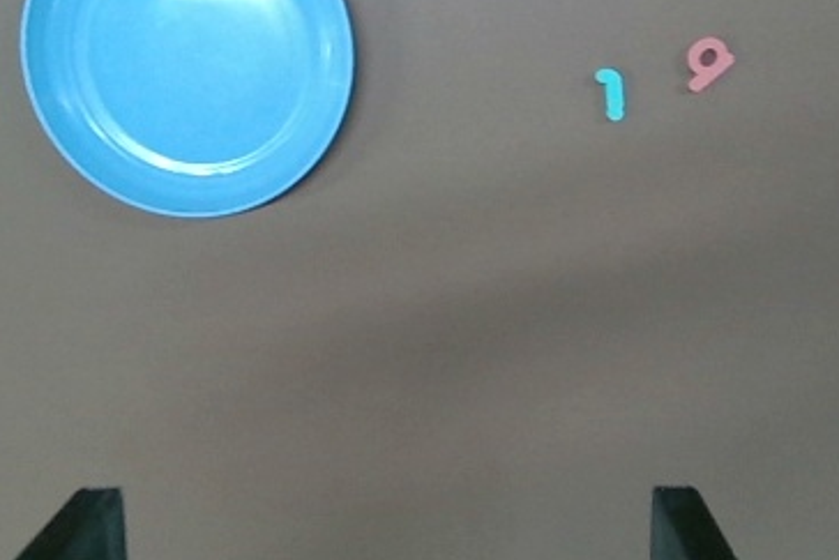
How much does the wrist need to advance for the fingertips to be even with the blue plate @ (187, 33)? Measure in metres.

Close to 0.39 m.

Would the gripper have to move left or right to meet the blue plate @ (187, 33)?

That's left.

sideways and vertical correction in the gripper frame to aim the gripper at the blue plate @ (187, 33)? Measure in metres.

Move 0.15 m left and 0.11 m up.

